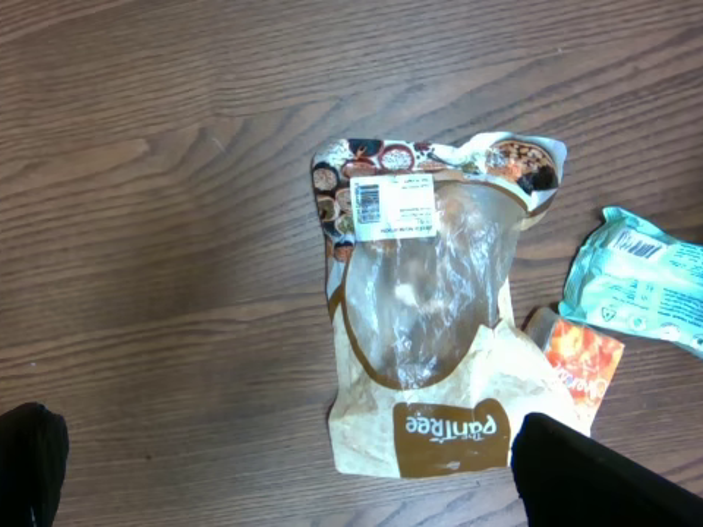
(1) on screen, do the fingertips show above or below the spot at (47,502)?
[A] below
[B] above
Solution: [B] above
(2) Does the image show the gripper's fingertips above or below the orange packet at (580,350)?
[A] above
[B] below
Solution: [B] below
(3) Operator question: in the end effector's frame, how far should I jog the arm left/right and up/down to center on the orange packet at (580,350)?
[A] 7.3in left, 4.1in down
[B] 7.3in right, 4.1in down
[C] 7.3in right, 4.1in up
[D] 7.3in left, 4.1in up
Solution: [B] 7.3in right, 4.1in down
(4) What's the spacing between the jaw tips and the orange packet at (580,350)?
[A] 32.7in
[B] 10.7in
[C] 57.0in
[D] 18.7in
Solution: [B] 10.7in
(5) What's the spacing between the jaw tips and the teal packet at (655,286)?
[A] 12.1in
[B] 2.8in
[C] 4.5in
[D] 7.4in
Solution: [A] 12.1in
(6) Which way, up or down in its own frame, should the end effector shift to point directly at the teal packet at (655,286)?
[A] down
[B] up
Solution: [A] down
